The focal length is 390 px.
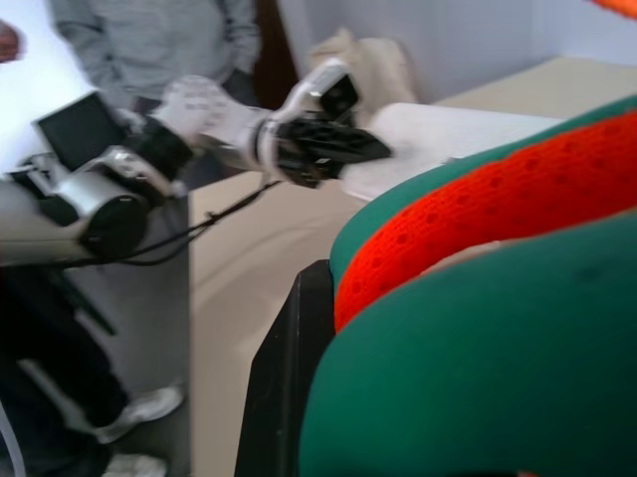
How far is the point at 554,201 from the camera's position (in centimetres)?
6.7

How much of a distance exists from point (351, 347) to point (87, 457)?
3.442ft

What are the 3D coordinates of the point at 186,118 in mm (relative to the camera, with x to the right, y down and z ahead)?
(-118, -110, 357)

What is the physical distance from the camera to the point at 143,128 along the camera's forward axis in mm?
344

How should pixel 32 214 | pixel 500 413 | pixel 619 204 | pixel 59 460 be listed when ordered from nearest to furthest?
pixel 500 413, pixel 619 204, pixel 32 214, pixel 59 460

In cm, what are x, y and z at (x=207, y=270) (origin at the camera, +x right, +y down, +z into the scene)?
(-14.1, 4.5, 51.2)

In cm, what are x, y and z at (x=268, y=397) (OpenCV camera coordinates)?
(-0.8, 2.7, 6.5)

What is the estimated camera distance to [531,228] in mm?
68

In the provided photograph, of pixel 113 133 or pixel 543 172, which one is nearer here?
pixel 543 172

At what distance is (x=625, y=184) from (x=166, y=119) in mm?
355

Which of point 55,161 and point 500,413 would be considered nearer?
point 500,413

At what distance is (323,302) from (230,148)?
325 millimetres

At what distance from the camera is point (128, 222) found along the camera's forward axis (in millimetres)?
323

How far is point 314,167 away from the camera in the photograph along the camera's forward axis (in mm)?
338

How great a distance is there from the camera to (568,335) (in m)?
0.05

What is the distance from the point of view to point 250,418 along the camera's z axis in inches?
2.59

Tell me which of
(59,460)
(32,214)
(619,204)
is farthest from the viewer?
(59,460)

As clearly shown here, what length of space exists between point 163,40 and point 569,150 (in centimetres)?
112.9

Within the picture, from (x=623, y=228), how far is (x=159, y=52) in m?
1.14

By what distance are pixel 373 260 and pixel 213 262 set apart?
1.567 ft

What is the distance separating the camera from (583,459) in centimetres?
4.6

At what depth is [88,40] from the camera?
965mm
